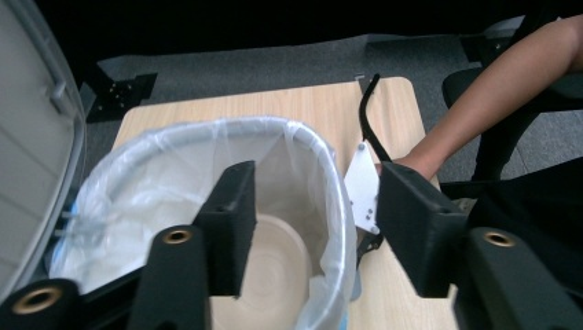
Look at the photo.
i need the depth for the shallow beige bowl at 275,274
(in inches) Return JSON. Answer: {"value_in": 13.7}
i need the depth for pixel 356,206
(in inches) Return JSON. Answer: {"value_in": 12.0}
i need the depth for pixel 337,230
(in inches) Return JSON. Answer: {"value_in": 7.8}
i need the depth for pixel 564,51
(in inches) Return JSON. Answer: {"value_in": 14.9}
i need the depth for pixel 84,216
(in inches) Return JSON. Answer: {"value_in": 9.0}
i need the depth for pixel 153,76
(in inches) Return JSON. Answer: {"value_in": 68.1}
